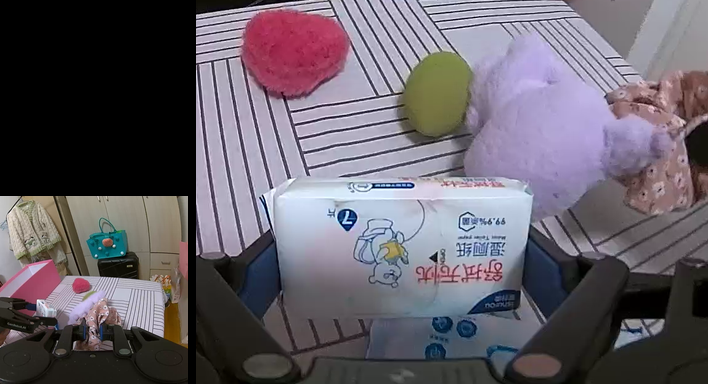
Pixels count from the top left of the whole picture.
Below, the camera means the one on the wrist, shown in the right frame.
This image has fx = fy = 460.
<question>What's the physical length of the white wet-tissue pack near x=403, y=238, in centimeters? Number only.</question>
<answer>7.3</answer>
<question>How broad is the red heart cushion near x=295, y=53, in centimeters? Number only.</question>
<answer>6.4</answer>
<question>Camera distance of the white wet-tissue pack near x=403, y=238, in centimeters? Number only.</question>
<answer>13.0</answer>
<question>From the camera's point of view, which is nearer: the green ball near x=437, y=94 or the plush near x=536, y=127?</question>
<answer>plush</answer>
